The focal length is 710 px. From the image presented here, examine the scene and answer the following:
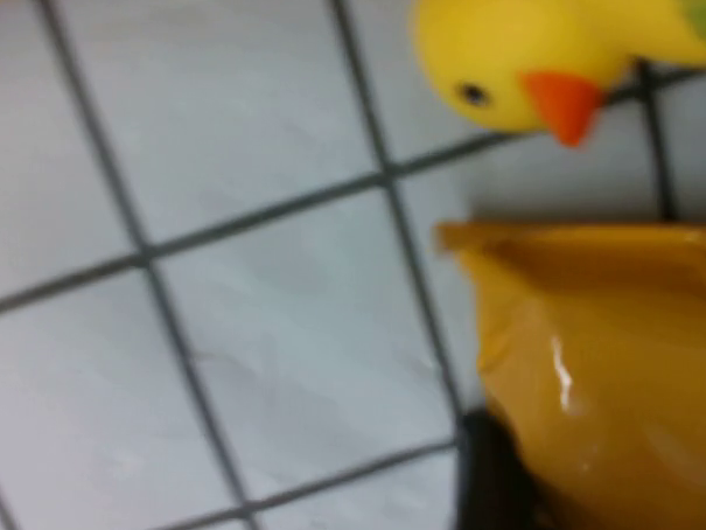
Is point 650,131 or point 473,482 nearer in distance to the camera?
point 473,482

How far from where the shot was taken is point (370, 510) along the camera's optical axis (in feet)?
0.428

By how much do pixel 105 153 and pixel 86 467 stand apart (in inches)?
2.21

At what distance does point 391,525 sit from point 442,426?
2.2 centimetres

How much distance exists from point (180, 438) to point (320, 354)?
2.9 cm

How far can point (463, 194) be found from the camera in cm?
11.4

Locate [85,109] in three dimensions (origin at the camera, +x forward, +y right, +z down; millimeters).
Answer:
(110, -41, -24)

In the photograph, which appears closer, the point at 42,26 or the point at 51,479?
the point at 42,26

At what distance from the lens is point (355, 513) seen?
0.428ft

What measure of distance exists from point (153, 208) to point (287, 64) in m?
0.031

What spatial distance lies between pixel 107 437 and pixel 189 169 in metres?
0.050

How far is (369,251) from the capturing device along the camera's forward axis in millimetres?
117

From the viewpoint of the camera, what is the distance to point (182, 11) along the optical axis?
4.19 inches

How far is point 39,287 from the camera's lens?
11.7 cm

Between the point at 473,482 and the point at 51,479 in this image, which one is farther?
the point at 51,479

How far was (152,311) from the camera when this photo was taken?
119mm

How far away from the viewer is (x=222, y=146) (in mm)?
112

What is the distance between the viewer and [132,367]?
12.1cm

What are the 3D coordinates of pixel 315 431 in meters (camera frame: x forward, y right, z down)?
(0.126, -0.007, 0.030)

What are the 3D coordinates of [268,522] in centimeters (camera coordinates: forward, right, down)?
(13.0, -1.6, 4.8)

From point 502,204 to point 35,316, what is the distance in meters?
0.079
